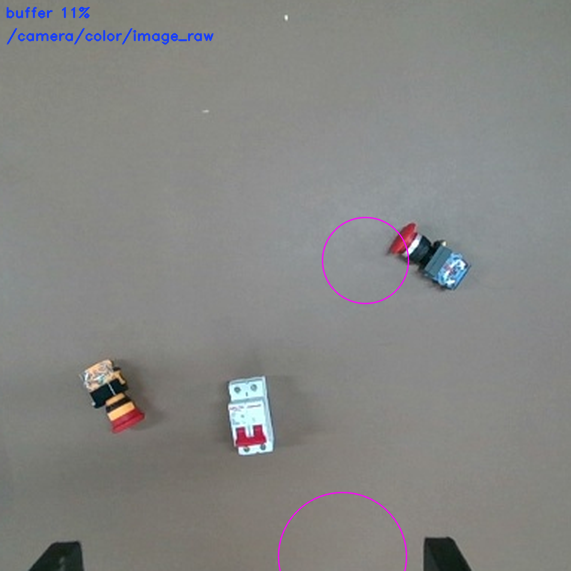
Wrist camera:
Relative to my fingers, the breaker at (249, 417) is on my left.
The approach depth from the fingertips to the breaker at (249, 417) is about 415 mm.
